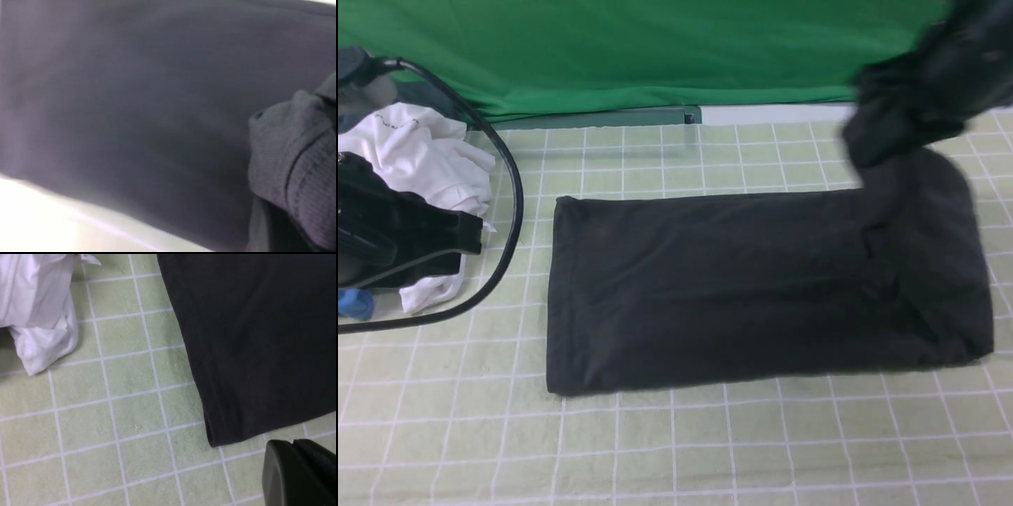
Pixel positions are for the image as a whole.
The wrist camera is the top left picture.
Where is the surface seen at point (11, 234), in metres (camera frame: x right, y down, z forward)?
(-0.181, 0.125, 0.366)

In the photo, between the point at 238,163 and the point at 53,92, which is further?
the point at 53,92

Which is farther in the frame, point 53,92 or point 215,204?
point 53,92

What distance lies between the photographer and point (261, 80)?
0.29 m

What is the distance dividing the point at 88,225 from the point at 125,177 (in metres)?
0.07

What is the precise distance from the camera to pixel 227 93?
0.968 feet

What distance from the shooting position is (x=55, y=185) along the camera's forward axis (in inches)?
13.30

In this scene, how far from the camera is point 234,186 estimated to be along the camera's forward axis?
287mm

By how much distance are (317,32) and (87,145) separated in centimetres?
23.8

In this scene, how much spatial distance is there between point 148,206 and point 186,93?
4.51 inches

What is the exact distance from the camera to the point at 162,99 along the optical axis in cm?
30.7

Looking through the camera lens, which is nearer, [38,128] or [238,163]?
[238,163]

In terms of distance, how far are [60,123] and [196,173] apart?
0.15 m

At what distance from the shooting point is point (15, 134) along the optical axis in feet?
1.15

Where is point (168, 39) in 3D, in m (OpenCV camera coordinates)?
(0.001, -0.083, 0.306)

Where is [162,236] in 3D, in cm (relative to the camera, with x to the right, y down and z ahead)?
(-0.5, 10.9, 31.1)

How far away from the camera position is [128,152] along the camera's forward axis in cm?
31.1

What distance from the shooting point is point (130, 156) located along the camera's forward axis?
310 mm

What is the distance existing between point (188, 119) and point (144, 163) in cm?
6.0

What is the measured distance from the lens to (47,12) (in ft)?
1.11

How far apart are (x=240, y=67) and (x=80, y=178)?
0.631 ft
